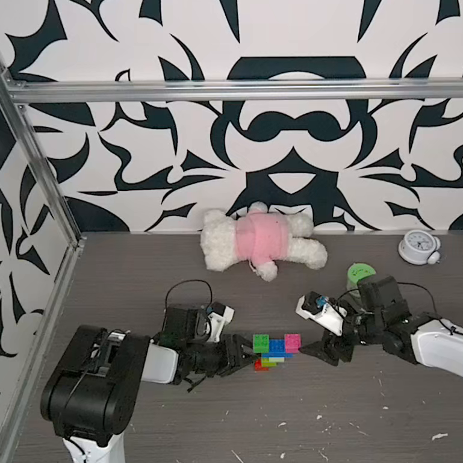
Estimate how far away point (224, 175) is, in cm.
114.3
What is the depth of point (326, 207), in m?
1.22
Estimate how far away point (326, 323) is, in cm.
81.1
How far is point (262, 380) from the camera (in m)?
0.96
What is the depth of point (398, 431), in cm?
89.3
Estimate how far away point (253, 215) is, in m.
1.15
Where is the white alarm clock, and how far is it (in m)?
(418, 246), 1.160 m
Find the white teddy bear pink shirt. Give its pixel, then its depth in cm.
(261, 236), 109.5 cm
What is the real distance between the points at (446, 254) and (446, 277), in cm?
5.8
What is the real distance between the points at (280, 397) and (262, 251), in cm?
35.4
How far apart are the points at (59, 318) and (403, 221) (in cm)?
91.6
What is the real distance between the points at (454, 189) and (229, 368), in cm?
74.8
